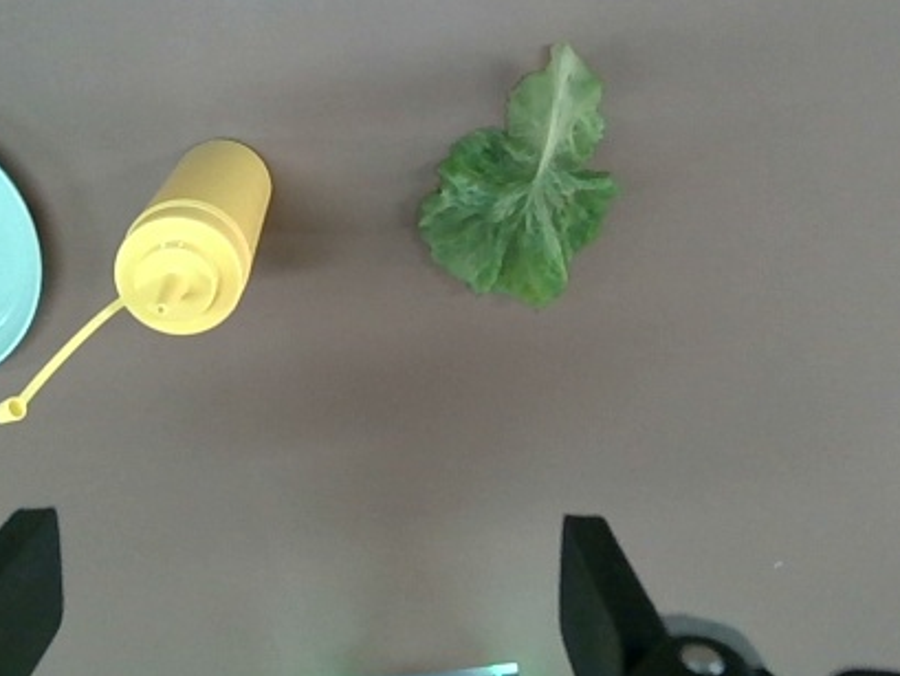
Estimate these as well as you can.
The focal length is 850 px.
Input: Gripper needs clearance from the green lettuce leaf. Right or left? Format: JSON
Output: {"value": "left"}
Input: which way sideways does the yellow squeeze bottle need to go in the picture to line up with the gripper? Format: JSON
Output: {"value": "right"}
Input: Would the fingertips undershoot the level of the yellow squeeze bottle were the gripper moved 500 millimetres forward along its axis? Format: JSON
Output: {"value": false}
